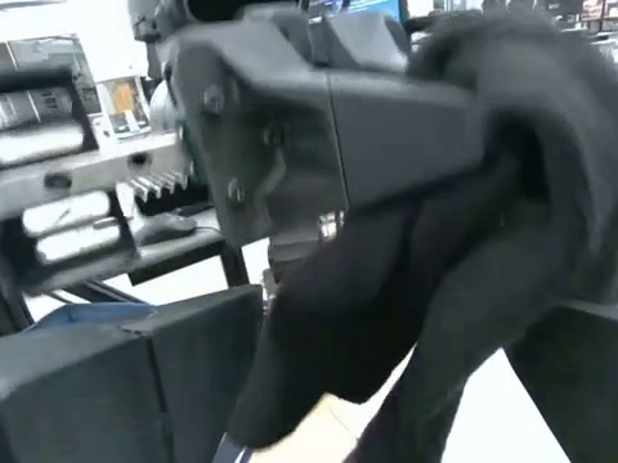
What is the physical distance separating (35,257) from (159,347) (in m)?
0.078

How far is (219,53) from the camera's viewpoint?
0.348 feet

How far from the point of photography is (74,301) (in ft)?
1.773

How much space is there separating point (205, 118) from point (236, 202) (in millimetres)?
24

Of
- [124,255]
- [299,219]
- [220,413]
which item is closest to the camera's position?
[220,413]

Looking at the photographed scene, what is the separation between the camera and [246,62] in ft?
0.350

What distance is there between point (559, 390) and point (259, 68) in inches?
3.97

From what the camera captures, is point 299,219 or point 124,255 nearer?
point 299,219

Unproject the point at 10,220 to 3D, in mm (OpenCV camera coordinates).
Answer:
(-79, -3, 116)

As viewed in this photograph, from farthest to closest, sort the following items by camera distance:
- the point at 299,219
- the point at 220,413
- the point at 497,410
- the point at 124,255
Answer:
the point at 497,410
the point at 124,255
the point at 299,219
the point at 220,413

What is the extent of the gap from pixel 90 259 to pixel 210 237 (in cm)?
72.7

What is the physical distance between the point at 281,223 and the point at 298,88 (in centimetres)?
3.8

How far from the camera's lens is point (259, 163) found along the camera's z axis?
0.385ft

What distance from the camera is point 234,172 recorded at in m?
0.116

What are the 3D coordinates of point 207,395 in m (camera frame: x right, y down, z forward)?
(-0.020, 0.033, 0.084)

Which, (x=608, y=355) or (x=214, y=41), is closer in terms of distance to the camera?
(x=608, y=355)

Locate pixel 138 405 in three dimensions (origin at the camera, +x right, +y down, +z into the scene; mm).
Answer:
(-25, 26, 64)

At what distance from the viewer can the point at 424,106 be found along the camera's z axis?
79mm

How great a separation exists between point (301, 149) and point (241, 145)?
20mm

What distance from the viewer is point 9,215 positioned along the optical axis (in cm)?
11.5

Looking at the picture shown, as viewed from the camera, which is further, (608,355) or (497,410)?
(497,410)

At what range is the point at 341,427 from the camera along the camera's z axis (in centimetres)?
45.6

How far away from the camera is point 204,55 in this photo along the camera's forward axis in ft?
0.348
